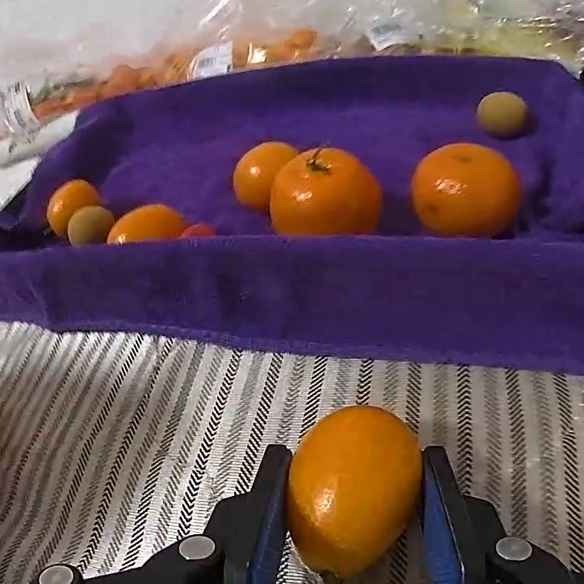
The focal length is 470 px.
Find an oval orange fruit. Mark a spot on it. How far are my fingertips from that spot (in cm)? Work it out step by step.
Where the fingertips would meet: pixel (358, 469), depth ≈ 12.9 cm
Oval orange fruit: pixel (354, 489), depth ≈ 9.6 cm
Forward = object depth - fingertip depth = 9.6 - 12.9 = -3.3 cm
Right of the fingertips ≈ -0.1 cm
Down from the fingertips ≈ -0.5 cm
Distance = √(forward² + right² + down²) = √((-3.3)² + (-0.1)² + (-0.5)²) = 3.3 cm
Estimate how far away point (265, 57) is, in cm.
33.9
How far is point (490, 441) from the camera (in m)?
0.131
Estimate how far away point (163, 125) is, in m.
0.303
